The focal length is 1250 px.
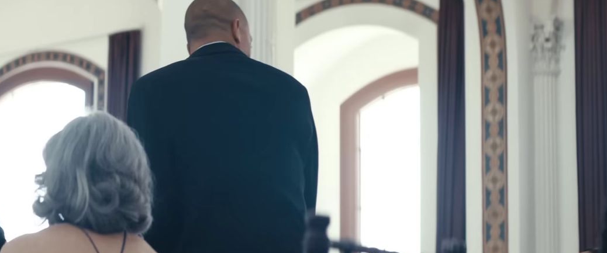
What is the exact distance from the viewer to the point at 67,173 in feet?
8.16

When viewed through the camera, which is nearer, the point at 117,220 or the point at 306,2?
the point at 117,220

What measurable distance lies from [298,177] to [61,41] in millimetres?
9901

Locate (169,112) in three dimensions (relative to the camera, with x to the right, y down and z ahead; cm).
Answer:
(-32, -3, 297)

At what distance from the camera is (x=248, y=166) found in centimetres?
294

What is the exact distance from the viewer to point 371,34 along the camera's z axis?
11.5 meters

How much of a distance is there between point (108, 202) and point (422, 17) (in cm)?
781

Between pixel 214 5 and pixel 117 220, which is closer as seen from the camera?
pixel 117 220

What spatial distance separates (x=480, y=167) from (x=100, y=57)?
4554 mm

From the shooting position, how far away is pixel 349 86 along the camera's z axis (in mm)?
12014

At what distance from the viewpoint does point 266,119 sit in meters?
3.01

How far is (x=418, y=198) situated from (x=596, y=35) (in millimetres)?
3437

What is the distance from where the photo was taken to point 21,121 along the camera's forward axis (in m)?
13.7

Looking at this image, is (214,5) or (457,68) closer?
(214,5)

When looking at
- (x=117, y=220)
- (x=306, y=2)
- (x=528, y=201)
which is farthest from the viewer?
(x=306, y=2)

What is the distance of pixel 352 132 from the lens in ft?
39.6

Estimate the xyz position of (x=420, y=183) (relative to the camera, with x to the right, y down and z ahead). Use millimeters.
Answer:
(986, 479, 10537)

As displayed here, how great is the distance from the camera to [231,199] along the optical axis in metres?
2.90

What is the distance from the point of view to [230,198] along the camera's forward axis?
2902 millimetres

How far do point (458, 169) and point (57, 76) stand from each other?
4892mm

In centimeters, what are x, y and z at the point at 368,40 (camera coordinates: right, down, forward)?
(61, -82, 1179)

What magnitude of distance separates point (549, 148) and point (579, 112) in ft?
1.09

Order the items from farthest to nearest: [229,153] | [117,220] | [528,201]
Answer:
[528,201], [229,153], [117,220]
